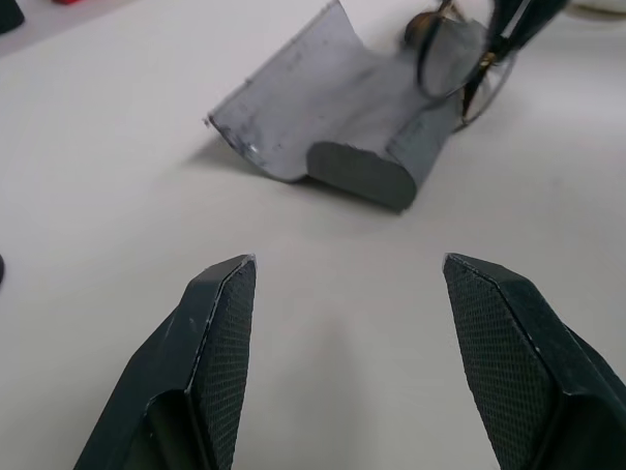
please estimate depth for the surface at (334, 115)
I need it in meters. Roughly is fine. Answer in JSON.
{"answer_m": 0.26}
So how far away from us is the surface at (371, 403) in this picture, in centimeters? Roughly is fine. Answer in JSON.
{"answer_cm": 14}
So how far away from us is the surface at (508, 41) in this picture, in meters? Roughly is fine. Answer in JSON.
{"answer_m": 0.21}
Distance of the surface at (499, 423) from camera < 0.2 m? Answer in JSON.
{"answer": true}
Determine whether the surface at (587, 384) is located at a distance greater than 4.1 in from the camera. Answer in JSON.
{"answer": false}
